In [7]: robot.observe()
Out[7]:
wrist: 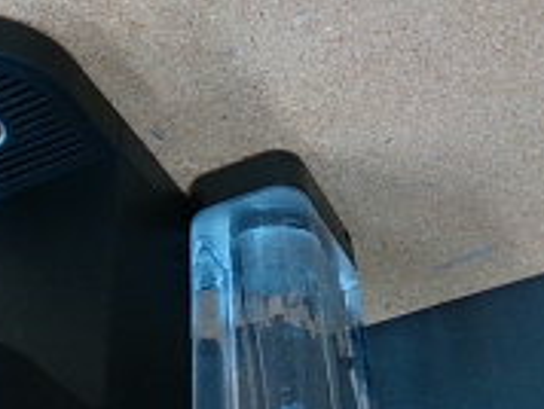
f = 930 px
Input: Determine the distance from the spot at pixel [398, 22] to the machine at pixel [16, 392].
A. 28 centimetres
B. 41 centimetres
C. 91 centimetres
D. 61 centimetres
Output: A
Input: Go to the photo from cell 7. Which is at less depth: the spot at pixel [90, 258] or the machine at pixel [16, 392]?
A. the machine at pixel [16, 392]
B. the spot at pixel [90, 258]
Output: A
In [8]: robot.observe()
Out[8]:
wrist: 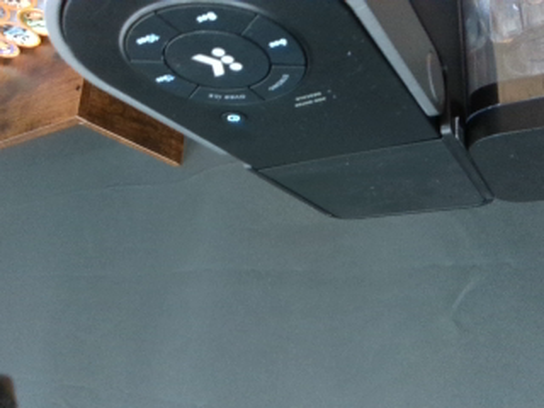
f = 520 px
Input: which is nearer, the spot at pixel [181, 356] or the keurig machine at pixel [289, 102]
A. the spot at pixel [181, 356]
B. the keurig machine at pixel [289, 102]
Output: B
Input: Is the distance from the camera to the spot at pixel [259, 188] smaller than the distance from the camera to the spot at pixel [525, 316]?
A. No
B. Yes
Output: A
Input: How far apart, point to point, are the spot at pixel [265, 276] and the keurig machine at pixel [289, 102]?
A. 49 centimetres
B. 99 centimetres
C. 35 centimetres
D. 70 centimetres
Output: C
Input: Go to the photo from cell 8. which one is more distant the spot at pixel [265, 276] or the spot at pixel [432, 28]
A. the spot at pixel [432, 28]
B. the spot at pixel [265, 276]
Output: B
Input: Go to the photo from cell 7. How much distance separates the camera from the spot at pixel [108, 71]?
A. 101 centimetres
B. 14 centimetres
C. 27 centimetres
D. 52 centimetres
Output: D
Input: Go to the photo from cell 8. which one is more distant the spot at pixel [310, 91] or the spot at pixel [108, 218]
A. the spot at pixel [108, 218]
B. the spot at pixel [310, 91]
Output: A
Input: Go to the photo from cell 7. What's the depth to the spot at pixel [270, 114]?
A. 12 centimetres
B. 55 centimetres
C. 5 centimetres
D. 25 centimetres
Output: B
